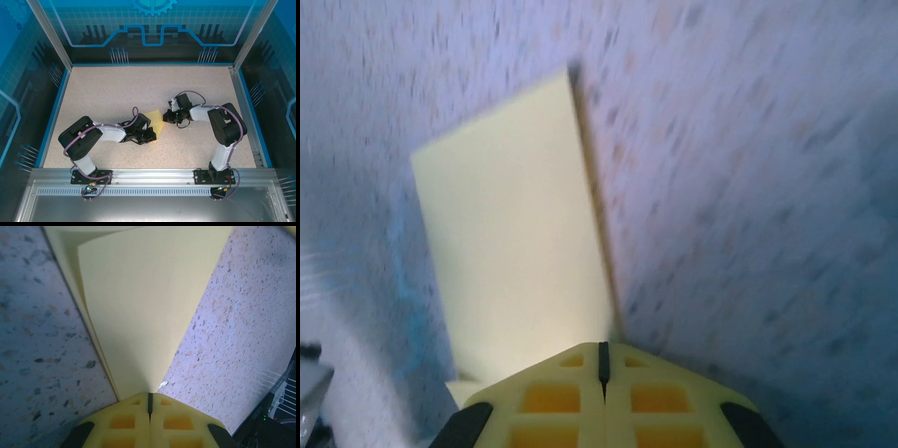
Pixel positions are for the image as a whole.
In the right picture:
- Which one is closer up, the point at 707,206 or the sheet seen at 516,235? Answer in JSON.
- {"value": "point at 707,206"}
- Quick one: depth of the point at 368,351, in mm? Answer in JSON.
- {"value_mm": 246}
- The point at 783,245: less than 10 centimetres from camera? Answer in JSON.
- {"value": true}
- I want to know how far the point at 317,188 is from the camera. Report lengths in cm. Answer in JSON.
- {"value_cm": 27}
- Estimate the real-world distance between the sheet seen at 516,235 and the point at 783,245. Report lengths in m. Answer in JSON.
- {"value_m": 0.08}
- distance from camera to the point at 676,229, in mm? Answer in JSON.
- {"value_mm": 80}
